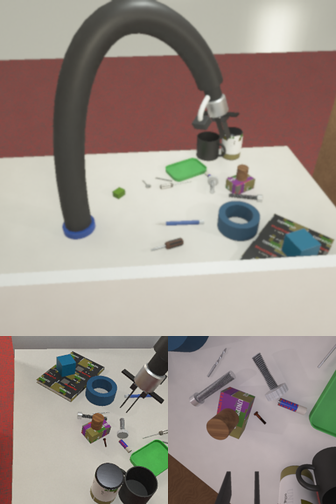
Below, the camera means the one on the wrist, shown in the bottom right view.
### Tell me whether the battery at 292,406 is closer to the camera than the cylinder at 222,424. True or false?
false

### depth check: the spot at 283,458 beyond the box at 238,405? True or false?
true

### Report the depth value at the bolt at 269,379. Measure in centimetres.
approx. 20.1cm

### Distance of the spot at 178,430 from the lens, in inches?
approx. 13.2in

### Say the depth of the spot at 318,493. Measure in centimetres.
approx. 21.1cm

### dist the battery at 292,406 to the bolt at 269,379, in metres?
approx. 0.061m

